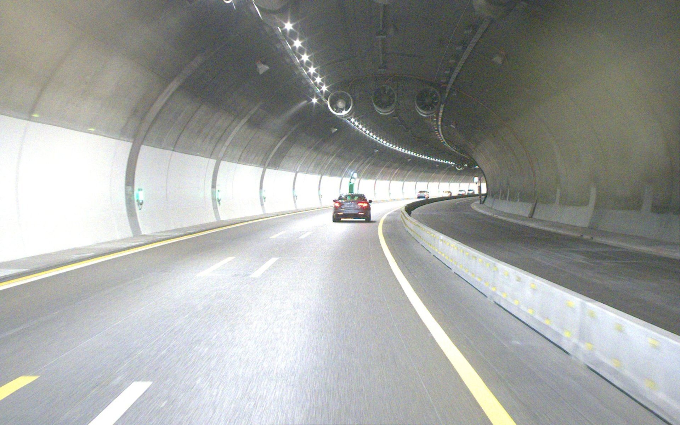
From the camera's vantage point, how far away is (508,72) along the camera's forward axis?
54.2m

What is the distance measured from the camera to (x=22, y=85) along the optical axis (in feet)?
80.2

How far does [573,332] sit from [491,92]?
5520 cm

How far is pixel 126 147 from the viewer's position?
36.6 meters

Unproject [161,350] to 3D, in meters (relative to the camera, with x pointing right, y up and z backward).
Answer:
(-1.66, -1.32, -11.40)

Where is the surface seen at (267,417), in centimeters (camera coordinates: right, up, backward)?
(-47, -139, -809)

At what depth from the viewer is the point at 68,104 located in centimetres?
2843

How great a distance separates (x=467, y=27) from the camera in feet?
155

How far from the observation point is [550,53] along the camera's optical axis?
4395 centimetres

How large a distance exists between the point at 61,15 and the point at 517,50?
89.4 ft

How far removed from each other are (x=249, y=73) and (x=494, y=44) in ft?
32.4

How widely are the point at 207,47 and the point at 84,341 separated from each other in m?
26.2

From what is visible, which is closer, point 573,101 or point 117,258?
point 117,258

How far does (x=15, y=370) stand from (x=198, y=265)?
1355cm

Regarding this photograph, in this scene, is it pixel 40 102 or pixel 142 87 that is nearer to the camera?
pixel 40 102

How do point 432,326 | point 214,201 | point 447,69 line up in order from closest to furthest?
point 432,326 < point 214,201 < point 447,69

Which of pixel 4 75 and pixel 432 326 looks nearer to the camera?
pixel 432 326

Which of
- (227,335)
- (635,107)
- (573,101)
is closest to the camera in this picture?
(227,335)

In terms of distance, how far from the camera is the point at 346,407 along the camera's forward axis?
849 centimetres

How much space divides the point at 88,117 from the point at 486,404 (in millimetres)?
23718

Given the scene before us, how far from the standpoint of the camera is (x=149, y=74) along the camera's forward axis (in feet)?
113

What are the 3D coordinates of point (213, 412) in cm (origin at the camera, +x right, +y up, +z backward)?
(-84, -137, -823)

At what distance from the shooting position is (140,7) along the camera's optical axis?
28.0 metres
